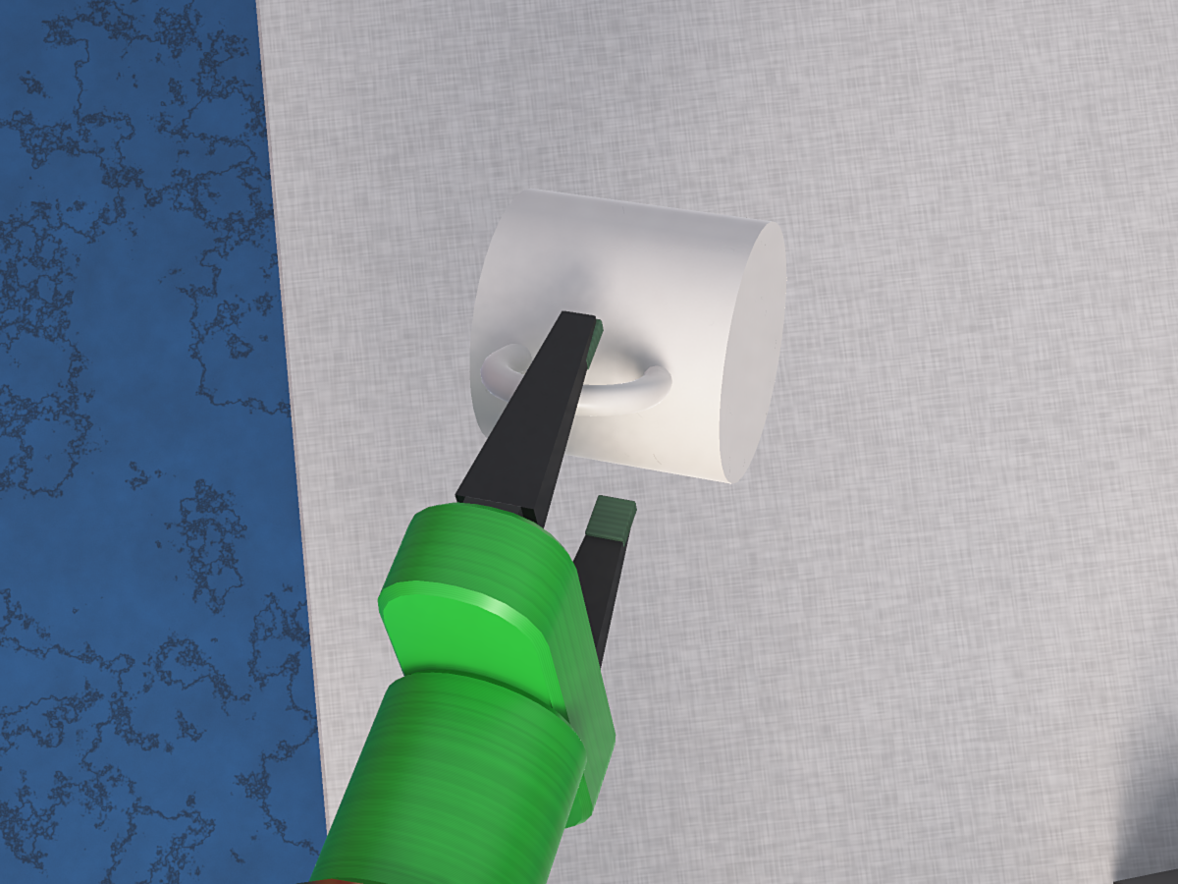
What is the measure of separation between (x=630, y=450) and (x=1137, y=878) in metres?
0.44

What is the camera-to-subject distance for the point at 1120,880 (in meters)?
0.98

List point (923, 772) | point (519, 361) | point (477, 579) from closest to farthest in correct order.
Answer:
point (477, 579) < point (519, 361) < point (923, 772)

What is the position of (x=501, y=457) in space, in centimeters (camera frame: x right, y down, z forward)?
(-2.6, 0.4, 59.4)

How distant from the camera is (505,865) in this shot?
0.56 metres

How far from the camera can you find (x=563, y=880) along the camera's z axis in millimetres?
985

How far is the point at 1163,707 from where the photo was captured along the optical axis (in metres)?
1.00

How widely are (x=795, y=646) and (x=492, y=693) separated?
1.453 feet

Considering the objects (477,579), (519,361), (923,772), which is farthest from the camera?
(923,772)

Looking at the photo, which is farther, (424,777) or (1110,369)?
(1110,369)

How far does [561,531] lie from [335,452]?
0.395 feet

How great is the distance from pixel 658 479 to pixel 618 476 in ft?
0.07

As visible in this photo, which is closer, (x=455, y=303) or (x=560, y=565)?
(x=560, y=565)

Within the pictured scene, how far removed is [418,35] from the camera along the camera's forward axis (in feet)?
3.46

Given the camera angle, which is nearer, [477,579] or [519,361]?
[477,579]

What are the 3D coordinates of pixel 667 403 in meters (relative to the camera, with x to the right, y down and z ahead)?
(0.025, -0.012, 0.654)

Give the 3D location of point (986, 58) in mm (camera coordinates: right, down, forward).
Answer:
(206, -199, 1056)

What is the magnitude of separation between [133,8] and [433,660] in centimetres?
141.6

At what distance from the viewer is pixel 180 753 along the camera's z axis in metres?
1.76

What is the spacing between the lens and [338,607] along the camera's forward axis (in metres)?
1.01

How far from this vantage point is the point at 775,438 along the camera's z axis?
1.02m

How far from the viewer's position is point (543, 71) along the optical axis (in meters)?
1.05

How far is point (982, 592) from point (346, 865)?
0.52 m
